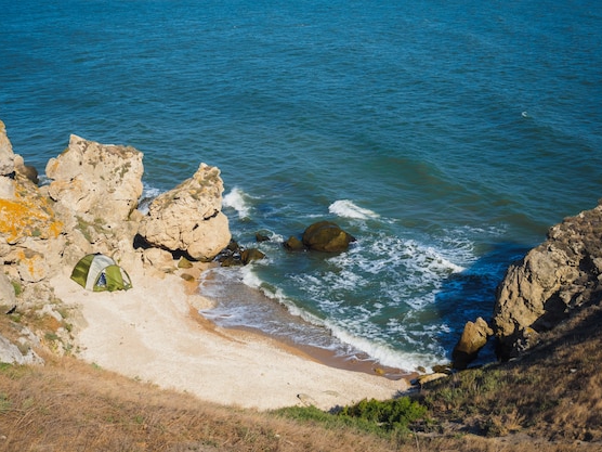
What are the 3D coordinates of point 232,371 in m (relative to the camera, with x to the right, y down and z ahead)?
(-2.98, 6.29, 27.73)

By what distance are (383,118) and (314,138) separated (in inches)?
289

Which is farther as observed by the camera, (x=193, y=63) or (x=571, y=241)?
(x=193, y=63)

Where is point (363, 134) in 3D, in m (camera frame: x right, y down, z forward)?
(5.54, -8.10, 57.21)

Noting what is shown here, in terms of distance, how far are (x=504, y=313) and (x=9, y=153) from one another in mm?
24648

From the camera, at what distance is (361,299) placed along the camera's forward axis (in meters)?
35.8

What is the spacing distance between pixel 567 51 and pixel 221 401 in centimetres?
6438

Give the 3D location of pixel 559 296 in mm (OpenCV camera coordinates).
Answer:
(11766, 3208, 29506)

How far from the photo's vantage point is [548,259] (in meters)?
29.8

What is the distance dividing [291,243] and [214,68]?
3969 centimetres

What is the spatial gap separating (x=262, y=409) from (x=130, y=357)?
22.3ft

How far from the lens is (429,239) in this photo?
4227 cm

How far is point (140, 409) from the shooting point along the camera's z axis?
17898mm

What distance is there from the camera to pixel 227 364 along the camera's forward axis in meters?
28.3

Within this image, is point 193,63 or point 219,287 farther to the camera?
point 193,63

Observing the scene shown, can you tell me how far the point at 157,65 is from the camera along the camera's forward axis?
7587 cm

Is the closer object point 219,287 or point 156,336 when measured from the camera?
point 156,336

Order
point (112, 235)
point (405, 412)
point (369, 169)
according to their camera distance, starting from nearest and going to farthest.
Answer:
point (405, 412) → point (112, 235) → point (369, 169)

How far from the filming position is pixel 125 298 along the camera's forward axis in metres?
32.6

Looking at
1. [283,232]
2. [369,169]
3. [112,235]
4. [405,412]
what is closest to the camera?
[405,412]

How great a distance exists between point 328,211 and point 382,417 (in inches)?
964

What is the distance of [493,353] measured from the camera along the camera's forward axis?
31119 millimetres

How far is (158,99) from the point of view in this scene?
66.7 meters
